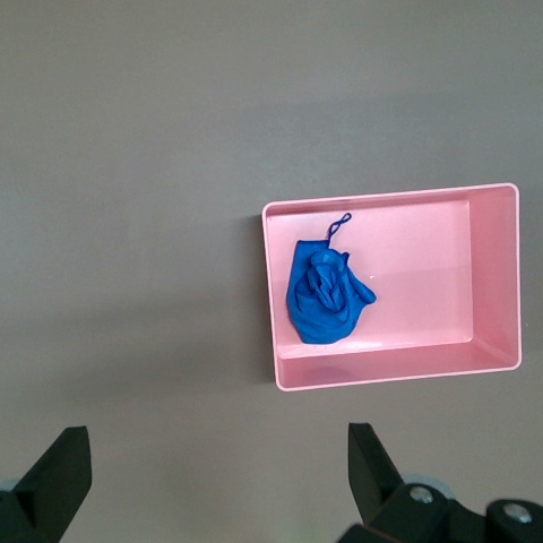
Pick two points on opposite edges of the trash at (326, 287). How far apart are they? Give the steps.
Real size ≈ 14.5 cm
Edge pixels: (312, 241), (343, 338)
Size in pixels = √((343 - 312)² + (338 - 241)²) = 102 px
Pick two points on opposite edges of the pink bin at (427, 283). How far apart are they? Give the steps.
Real size ≈ 33.1 cm
Edge pixels: (270, 297), (519, 277)
Size in pixels = √((519 - 270)² + (297 - 277)²) = 250 px
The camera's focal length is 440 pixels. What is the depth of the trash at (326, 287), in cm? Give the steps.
Depth = focal length · real size / size in pixels = 440 · 14.5 / 102 = 62.5 cm
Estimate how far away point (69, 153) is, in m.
0.619
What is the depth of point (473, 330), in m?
0.659
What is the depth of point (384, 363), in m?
0.622
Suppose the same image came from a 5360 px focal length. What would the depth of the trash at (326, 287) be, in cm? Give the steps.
Depth = focal length · real size / size in pixels = 5360 · 14.5 / 102 = 762.0 cm
